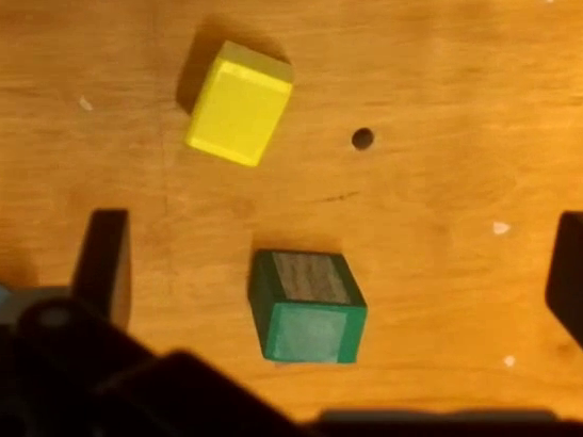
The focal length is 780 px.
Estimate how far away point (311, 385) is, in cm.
34.8
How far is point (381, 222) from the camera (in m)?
0.32
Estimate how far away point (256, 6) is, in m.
0.28
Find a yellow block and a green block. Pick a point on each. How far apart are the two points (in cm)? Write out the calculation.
Yellow block: at (241, 107), depth ≈ 26.3 cm
Green block: at (310, 308), depth ≈ 28.0 cm
Difference in the image plane ≈ 7.5 cm
Depth difference = 28.0 - 26.3 = 1.7 cm
Total distance = √(difference in the image plane² + depth difference²) = √(7.5² + 1.7²) = 7.7 cm
